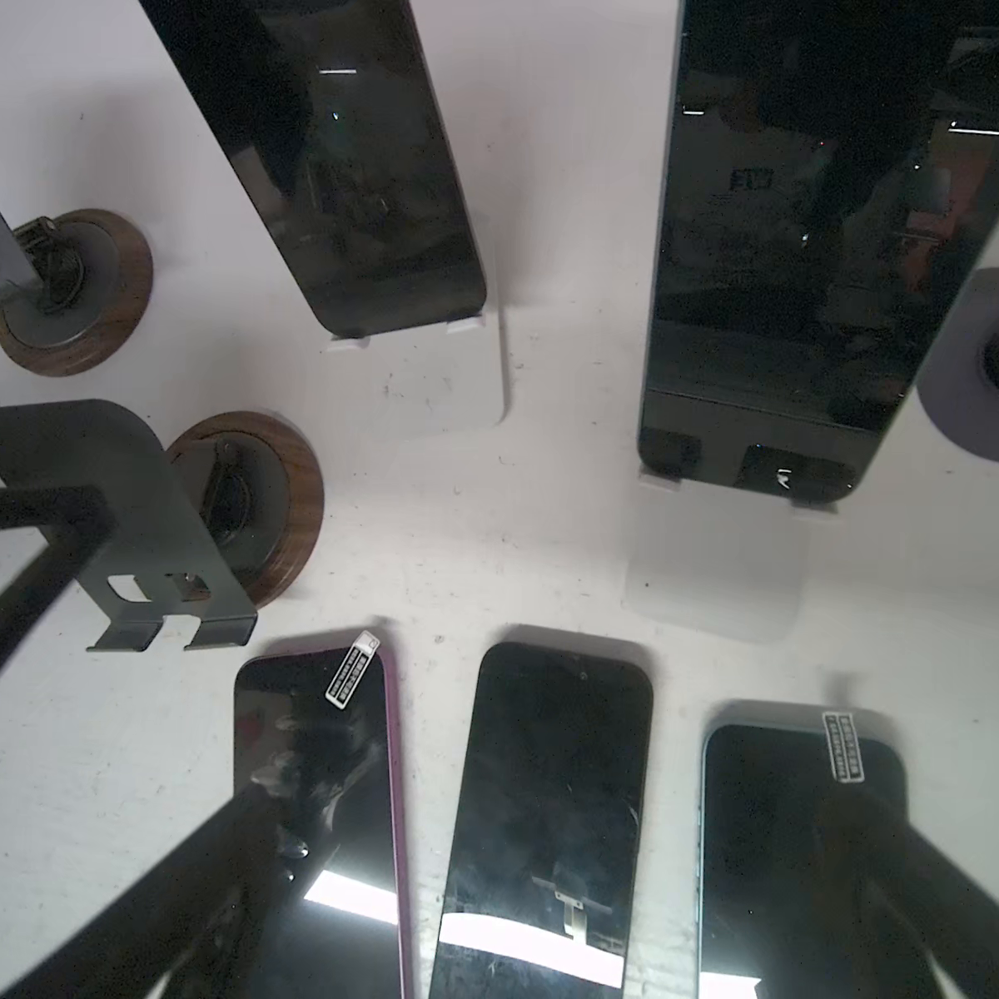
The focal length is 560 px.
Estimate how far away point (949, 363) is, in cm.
23.8
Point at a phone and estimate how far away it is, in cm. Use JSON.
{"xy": [534, 934], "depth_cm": 21.3}
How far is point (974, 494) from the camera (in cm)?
22.6
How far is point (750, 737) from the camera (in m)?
0.213
